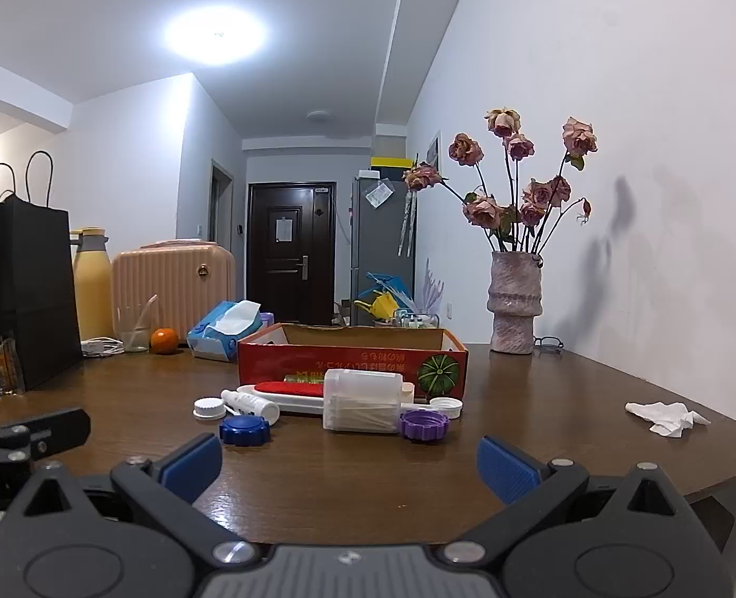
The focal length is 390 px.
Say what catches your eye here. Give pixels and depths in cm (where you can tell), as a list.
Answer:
- table [535,386]: 60.2 cm
- blue cap [245,431]: 35.8 cm
- small white bottle [251,403]: 41.8 cm
- purple cap [425,424]: 38.6 cm
- white cap [209,408]: 41.8 cm
- glass [134,328]

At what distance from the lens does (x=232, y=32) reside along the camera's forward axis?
228.2cm

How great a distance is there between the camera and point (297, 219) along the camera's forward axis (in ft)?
16.637

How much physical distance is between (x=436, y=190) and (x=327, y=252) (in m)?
2.687

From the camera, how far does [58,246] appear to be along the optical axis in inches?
23.50

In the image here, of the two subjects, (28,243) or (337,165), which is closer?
(28,243)

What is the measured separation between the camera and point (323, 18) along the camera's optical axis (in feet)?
7.289

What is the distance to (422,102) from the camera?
3.026 metres

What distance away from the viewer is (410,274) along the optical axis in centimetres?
346.0

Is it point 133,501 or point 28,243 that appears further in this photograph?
point 28,243

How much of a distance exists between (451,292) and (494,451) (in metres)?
2.175

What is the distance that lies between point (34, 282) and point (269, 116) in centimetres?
412.2

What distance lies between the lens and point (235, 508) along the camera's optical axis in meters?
0.248

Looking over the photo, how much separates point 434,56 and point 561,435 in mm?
2871

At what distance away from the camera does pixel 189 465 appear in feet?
0.318

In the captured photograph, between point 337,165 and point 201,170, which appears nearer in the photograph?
point 201,170

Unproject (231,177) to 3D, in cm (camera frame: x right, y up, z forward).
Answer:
(-159.2, 148.0, 431.6)

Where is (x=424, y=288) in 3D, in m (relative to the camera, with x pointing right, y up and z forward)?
(0.431, 0.079, 2.967)
